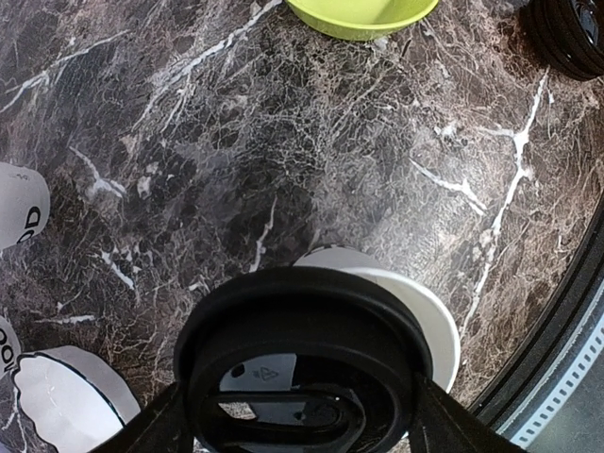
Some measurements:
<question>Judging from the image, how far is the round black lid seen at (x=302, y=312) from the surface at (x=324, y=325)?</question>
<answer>My estimate is 0.7 centimeters.</answer>
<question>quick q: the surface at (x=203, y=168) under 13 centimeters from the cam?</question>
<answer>no</answer>
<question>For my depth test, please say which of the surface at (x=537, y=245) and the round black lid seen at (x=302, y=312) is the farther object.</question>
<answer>The more distant is the surface at (x=537, y=245).</answer>
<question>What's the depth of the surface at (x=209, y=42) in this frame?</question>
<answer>The camera is 20.6 centimeters from the surface at (x=209, y=42).</answer>
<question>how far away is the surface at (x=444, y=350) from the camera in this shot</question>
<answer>About 11.1 centimeters.</answer>
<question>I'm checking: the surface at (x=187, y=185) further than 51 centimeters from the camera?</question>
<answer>no</answer>
